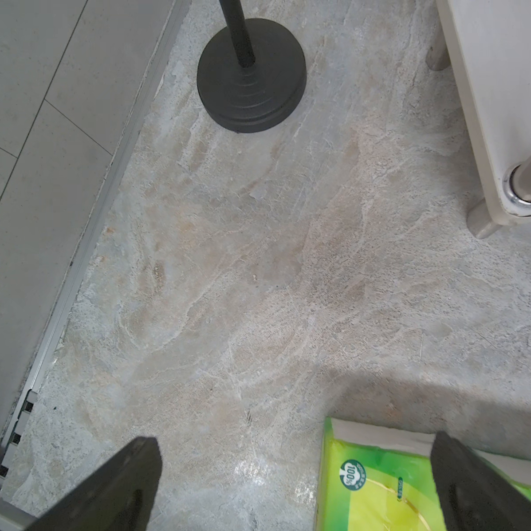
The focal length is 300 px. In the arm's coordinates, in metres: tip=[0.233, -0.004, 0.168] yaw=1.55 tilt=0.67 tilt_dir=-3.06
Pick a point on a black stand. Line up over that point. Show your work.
Black stand: at (251, 89)
Spot straight below the gripper: (313, 379)
Error right in the picture ≈ -0.056 m
Error up in the picture ≈ 0.252 m
Picture right, in the arm's axes = (cos(yaw), sin(yaw)) = (cos(1.55), sin(1.55)) = (0.021, 1.000)
Picture up, in the arm's axes = (-sin(yaw), cos(yaw)) = (-1.000, 0.021)
Move = error right × picture right + error up × picture up = -0.056 × (0.021, 1.000) + 0.252 × (-1.000, 0.021) = (-0.253, -0.051) m
Target = tip + move = (0.233, -0.004) + (-0.253, -0.051) = (-0.020, -0.055) m
Distance to move = √((-0.253)² + (-0.051)²) = 0.258 m
Lined up to begin with (within 0.02 m)? 0.258 ≥ 0.02, so no
